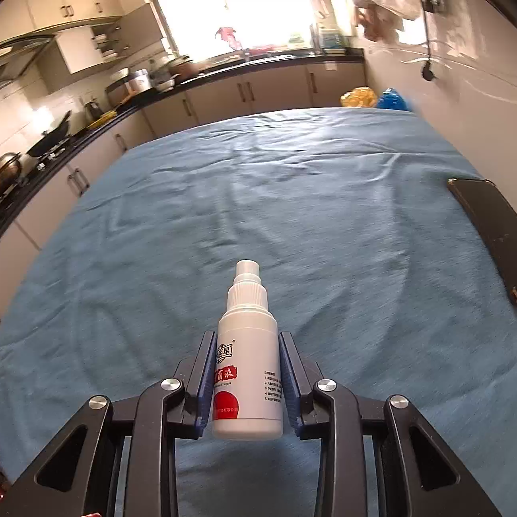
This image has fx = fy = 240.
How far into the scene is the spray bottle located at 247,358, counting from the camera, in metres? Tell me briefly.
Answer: Maybe 0.096 m.
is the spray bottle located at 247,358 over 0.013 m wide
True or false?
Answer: True.
